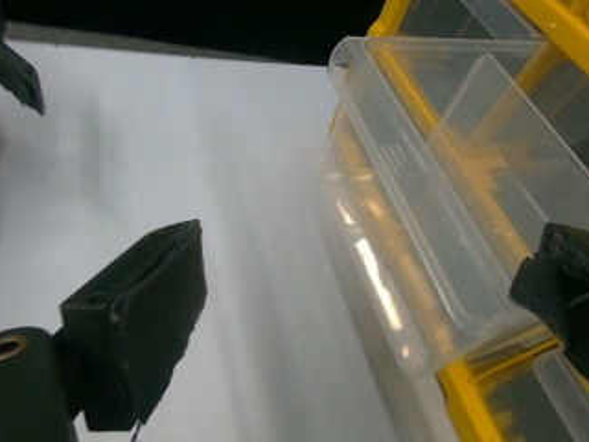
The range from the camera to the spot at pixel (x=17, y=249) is 27.5 centimetres.
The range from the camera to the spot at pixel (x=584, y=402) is 18.4 centimetres.
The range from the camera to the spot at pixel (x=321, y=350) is 28.1 centimetres.
